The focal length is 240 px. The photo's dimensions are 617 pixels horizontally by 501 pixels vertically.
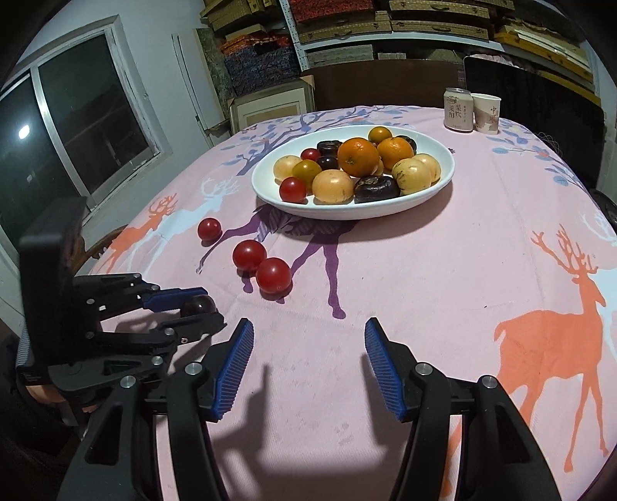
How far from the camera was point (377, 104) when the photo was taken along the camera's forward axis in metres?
1.072

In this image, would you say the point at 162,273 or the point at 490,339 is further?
the point at 162,273

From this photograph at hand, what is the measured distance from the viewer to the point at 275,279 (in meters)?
0.183

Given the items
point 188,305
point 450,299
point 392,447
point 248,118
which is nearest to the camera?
point 392,447

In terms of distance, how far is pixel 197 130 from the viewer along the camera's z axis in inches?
50.31

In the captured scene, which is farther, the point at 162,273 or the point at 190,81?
the point at 190,81

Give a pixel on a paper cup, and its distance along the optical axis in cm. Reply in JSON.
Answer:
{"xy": [486, 113], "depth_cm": 30.5}

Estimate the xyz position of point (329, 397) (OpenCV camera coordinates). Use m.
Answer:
(0.011, 0.083, 0.130)

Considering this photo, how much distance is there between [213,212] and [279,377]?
0.264 m

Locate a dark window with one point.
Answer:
[89,115]

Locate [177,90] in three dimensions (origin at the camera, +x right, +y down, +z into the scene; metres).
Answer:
(-0.842, -1.093, 1.033)

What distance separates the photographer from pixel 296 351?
0.157m

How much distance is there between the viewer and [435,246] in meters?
0.187

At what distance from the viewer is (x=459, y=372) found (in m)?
0.115

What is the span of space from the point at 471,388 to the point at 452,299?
9.7 centimetres

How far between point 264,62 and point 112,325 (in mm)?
1707

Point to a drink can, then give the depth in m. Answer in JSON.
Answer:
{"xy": [457, 110], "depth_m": 0.327}

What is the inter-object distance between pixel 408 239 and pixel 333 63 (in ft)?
4.597

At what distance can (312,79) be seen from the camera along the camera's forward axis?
1080 millimetres

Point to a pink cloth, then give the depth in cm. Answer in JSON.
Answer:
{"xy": [443, 278], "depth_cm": 16.5}

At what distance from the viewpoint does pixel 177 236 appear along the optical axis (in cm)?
29.9
